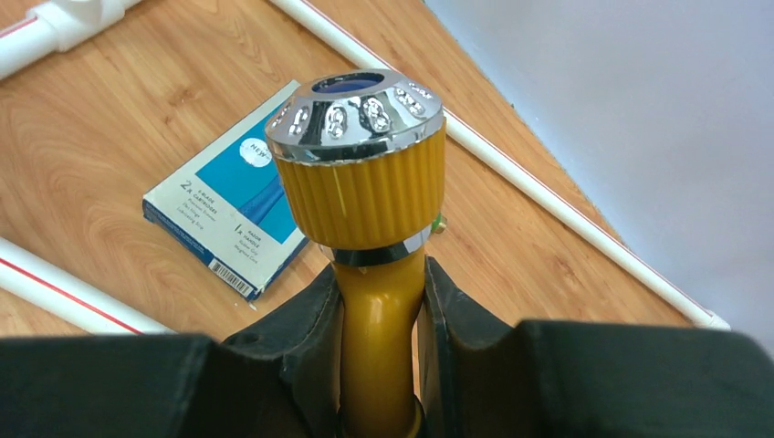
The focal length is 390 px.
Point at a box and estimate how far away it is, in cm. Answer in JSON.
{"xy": [218, 205], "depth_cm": 31.0}
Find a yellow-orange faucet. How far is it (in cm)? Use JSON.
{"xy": [356, 131], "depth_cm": 8.2}
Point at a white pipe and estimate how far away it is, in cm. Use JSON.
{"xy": [33, 278], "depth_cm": 24.2}
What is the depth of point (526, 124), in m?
0.618
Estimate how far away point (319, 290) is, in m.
0.105
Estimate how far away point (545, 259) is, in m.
0.511
